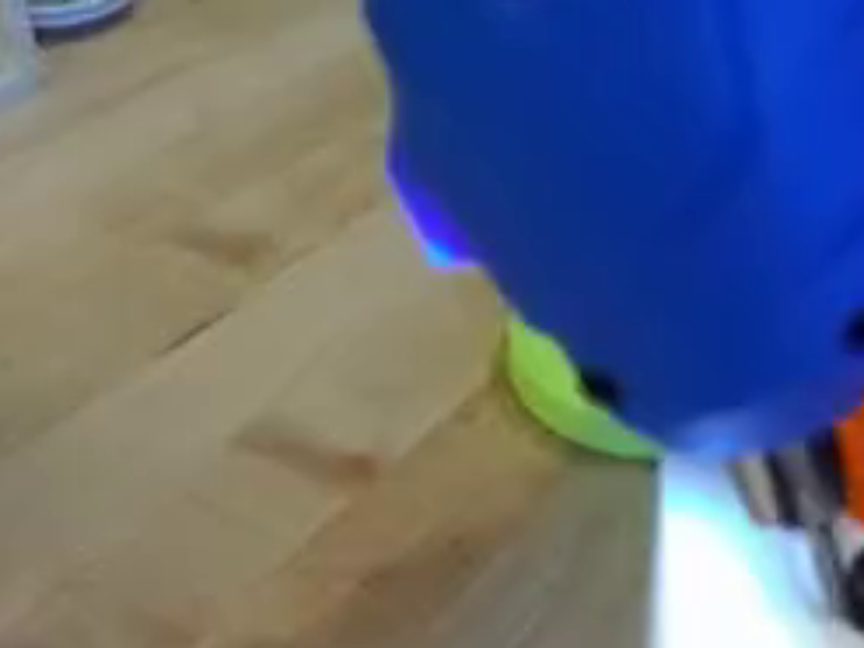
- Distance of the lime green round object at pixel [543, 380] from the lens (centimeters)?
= 39.9
